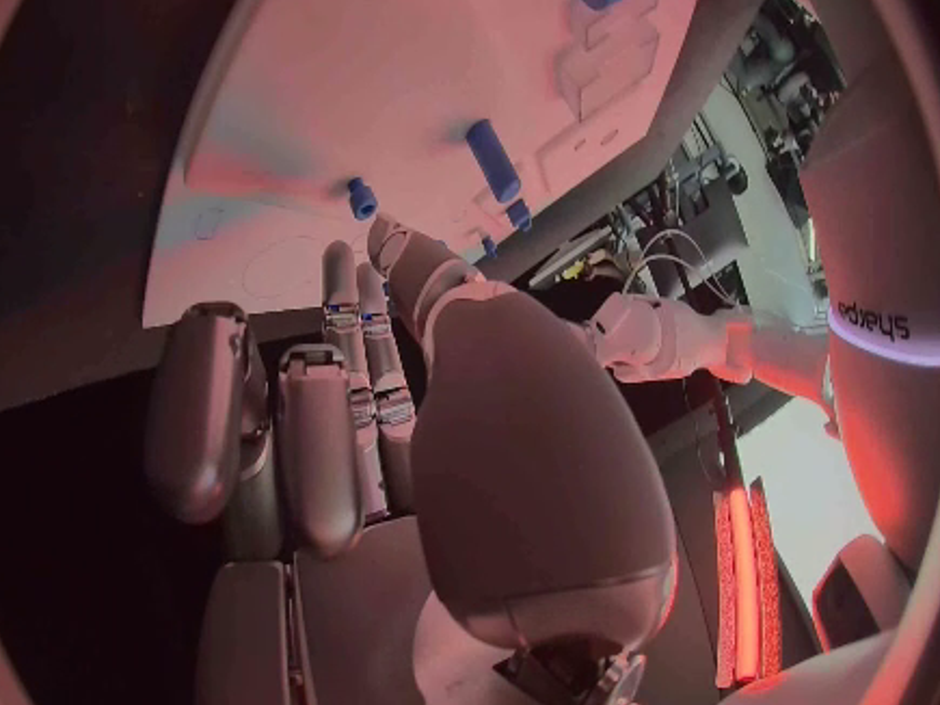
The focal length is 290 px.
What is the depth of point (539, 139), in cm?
20.8
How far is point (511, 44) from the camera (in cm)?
11.5
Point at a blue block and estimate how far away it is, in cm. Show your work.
Position in the image: (493, 161)
Edges: (475, 126), (512, 199)
Apparent size = √((512 − 475)² + (199 − 126)²) = 82 px
Physical size ≈ 3.9 cm
Distance = focal length × physical size ÷ apparent size = 290 × 3.9 ÷ 82 = 13.8 cm
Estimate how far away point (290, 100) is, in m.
0.089
